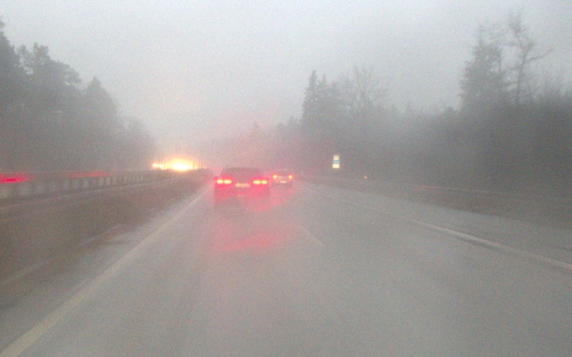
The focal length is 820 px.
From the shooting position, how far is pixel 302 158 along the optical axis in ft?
262

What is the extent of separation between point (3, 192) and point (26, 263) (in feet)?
8.53

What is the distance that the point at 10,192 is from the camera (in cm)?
1361

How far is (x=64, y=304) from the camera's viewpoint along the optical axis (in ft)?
29.6

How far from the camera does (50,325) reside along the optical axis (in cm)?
794

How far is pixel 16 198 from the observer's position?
14.0 metres

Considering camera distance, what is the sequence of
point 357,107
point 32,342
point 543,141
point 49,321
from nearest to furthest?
point 32,342
point 49,321
point 543,141
point 357,107

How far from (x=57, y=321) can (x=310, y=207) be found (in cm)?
7215

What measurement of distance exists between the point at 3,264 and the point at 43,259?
1.31m

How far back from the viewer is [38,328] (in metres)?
7.90

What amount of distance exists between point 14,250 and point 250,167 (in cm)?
1418

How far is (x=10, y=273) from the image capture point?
10637 mm

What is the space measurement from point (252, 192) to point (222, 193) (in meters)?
0.93

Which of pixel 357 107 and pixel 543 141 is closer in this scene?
pixel 543 141

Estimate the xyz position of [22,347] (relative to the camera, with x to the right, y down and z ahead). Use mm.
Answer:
(-2259, 1381, 6972)

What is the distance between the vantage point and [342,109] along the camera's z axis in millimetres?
79715

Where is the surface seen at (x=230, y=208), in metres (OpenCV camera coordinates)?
(-1.72, 0.91, 25.59)

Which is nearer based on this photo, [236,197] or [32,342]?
[32,342]

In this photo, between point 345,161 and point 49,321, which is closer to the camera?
point 49,321

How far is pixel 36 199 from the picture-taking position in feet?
54.1

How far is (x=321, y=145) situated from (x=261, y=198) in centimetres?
5455

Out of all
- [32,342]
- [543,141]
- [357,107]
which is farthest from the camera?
[357,107]

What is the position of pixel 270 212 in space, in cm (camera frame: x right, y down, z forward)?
(-51, 102, 2577)
